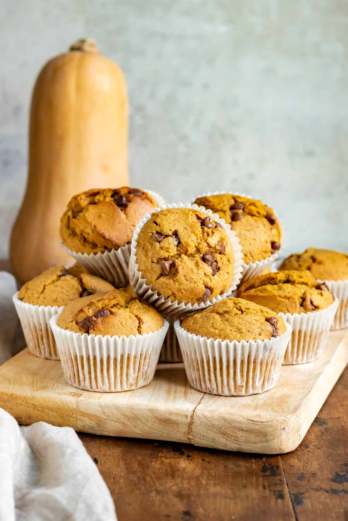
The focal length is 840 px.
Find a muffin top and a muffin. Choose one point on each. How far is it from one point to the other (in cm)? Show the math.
Muffin top: pixel (235, 321), depth: about 51.0 cm
Muffin: pixel (233, 347), depth: about 50.2 cm
Difference across the image: about 1.5 cm
Depth difference = 51.0 - 50.2 = 0.8 cm
Total distance = sqrt(difference across the image^2 + depth difference^2) = sqrt(1.5^2 + 0.8^2) = 1.7 cm
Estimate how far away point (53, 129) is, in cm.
77.5
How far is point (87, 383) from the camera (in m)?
0.520
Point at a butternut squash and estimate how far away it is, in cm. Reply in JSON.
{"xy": [68, 149], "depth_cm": 77.4}
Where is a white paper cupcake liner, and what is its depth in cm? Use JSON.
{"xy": [108, 359], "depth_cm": 51.5}
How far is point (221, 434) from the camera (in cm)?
48.3
